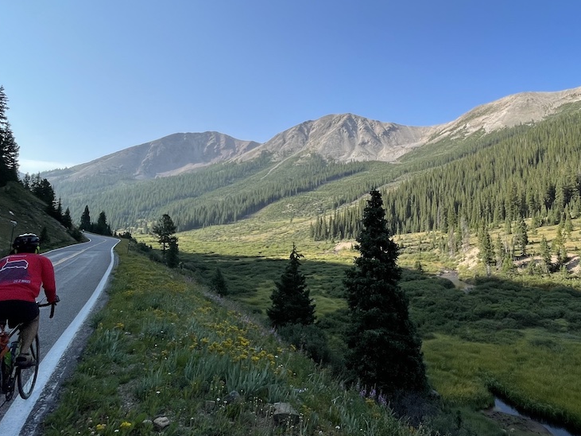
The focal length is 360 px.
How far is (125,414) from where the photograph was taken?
5484mm

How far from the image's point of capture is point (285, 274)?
94.3 feet

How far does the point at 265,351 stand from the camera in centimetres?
894

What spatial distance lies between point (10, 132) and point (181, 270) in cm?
6008

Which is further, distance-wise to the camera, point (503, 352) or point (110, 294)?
point (503, 352)

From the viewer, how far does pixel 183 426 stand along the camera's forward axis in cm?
526

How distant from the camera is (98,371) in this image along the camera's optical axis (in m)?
7.19

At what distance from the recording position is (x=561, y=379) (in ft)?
77.0

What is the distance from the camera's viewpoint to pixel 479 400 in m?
22.5

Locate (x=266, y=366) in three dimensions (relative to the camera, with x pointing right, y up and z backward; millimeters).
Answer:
(-269, -2597, -7138)

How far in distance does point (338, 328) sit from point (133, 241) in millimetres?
52031

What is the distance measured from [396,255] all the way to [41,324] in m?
14.1

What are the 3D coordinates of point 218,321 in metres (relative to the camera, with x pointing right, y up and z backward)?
(-1.84, -2.92, -11.75)

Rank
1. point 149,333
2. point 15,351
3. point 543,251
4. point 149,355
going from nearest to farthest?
point 15,351 < point 149,355 < point 149,333 < point 543,251

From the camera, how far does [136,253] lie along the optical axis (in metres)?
43.2

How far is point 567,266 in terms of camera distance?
62154 millimetres

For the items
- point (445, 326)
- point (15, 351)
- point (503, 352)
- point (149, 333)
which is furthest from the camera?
point (445, 326)

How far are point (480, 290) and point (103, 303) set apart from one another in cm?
5486

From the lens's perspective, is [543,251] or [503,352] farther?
[543,251]

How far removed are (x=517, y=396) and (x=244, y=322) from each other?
20.3 metres

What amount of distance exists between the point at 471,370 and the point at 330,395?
957 inches

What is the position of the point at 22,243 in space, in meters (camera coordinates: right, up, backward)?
(-4.16, -0.32, -7.06)

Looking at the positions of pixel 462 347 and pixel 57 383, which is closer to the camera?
pixel 57 383
